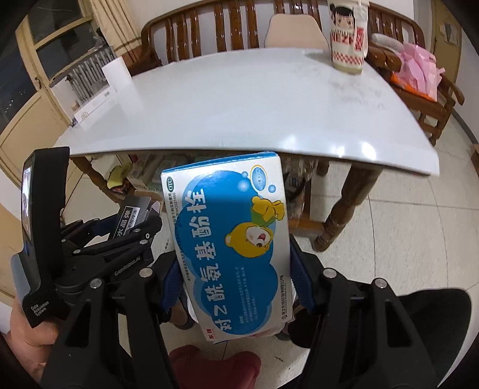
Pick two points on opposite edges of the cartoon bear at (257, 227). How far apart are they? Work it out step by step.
True size ≈ 3.2 cm
Endpoints: (239, 254), (276, 200)
Size in the image = √((276 - 239)² + (254 - 200)²) = 65 px
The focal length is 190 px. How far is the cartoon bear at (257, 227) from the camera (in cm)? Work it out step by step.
Depth = focal length × true size / size in the image = 190 × 3.2 / 65 = 9.4 cm
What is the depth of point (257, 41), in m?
0.975
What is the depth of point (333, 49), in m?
0.254
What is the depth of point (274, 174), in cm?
8.7
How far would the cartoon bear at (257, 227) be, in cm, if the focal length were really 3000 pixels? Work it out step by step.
Depth = focal length × true size / size in the image = 3000 × 3.2 / 65 = 147.7 cm
